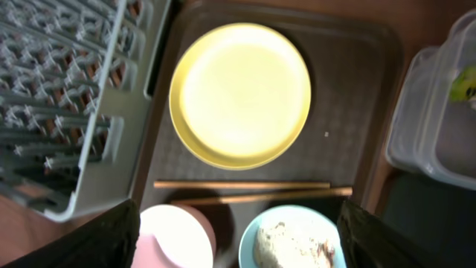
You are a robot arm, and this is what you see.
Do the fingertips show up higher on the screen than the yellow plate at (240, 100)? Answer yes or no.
No.
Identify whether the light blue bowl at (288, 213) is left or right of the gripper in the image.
Should be right.
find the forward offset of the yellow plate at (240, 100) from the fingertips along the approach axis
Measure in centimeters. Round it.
Approximately 24 centimeters.
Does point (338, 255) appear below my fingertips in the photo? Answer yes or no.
Yes.
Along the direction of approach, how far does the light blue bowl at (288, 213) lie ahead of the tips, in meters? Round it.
Around 0.16 meters to go.
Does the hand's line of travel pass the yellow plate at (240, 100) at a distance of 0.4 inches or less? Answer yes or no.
No.
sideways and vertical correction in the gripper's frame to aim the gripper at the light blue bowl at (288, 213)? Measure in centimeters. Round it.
Move 6 centimeters to the right and 15 centimeters down.
